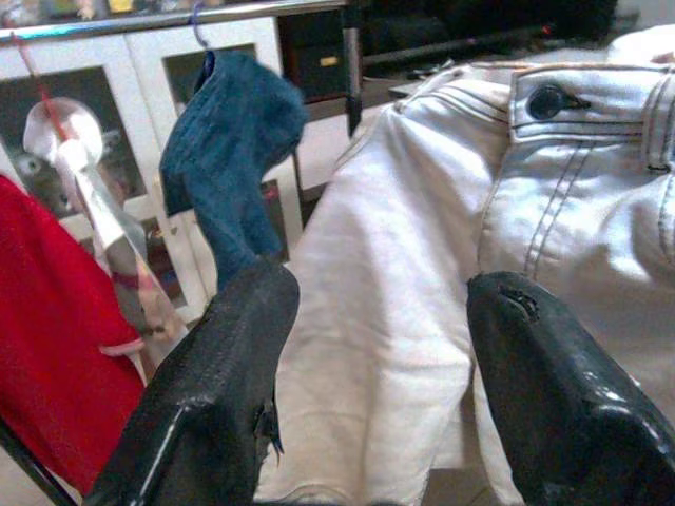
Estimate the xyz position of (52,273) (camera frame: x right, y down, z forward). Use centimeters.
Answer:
(-30.6, 2.4, 45.2)

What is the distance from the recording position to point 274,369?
0.293 feet

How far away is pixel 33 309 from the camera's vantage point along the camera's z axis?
482mm

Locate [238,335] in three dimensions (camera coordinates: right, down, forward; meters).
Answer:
(-0.017, 0.014, 0.070)

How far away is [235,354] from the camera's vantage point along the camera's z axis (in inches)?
2.61

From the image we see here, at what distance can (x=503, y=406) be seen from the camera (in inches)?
3.12

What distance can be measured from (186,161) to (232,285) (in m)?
0.550

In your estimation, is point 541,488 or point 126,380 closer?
point 541,488

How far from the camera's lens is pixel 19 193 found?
1.378ft

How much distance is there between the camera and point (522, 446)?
72mm

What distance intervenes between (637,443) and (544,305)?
0.025 metres

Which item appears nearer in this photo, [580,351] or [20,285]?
[580,351]

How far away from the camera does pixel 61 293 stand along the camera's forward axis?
462 mm

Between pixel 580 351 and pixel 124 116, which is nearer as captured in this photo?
pixel 580 351

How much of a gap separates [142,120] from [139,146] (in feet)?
0.175

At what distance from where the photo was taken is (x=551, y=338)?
0.069 metres

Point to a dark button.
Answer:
[544, 102]

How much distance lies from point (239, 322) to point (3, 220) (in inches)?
18.89
